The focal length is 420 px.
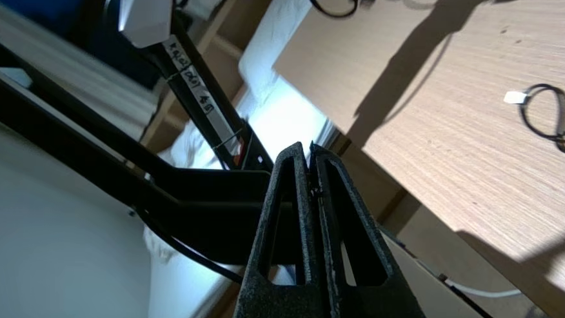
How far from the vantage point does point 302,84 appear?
3.370 feet

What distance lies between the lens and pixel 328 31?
3.452 feet

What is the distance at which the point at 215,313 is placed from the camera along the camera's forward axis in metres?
1.407

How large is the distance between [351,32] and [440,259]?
671mm

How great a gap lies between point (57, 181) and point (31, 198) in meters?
0.169

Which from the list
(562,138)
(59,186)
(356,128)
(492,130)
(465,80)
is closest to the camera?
(562,138)

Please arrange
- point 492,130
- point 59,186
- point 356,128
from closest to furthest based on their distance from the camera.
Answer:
point 492,130 → point 356,128 → point 59,186

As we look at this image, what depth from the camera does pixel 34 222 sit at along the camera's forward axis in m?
1.888

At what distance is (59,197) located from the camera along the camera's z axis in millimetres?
2088

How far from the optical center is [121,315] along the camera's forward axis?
1.725 metres

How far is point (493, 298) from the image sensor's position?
1.002m

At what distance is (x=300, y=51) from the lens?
114.9cm

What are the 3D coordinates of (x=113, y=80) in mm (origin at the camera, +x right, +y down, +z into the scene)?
(-1030, -474, 2513)

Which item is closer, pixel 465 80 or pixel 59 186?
pixel 465 80

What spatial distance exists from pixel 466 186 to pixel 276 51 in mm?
1194

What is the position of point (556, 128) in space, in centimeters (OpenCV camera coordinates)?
(25.7, -2.9, 39.8)

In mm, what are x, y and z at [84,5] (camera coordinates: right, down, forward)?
(-1160, -895, 2432)

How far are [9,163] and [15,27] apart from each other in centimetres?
82.8

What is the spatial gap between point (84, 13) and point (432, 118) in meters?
2.466

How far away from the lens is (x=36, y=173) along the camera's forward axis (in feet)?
7.037

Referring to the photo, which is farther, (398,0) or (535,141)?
(398,0)

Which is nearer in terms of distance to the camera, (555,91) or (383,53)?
(555,91)

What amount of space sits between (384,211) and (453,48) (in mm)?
888
